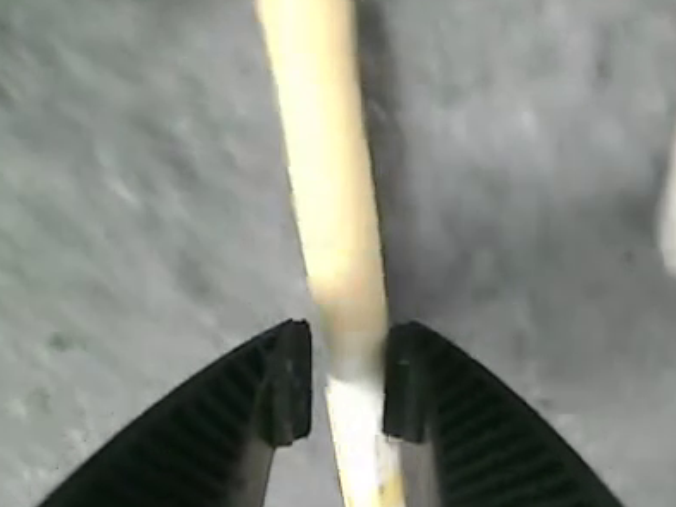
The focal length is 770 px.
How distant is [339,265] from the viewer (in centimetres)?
11.7

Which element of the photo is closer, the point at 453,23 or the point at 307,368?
the point at 453,23

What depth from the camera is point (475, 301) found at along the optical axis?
124 mm

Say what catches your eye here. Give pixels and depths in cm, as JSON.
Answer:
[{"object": "yellow pencil", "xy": [319, 138], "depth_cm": 10.5}]

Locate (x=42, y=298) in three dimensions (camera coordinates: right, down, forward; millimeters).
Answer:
(-52, 8, 140)

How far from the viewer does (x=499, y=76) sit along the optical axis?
10.1 centimetres

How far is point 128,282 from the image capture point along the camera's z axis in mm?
134

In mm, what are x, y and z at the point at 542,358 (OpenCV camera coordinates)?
(34, 17, 128)

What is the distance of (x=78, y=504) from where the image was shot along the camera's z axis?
3.51 inches

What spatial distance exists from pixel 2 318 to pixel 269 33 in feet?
0.262

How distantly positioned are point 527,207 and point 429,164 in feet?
0.052

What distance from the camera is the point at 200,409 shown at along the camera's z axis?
106 millimetres

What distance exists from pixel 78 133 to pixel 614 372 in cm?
9.3

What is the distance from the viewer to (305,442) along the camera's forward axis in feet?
0.494

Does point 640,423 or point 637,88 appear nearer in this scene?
point 637,88

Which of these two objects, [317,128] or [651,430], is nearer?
[317,128]

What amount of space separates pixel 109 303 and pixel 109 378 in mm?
19

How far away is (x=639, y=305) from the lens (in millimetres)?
119
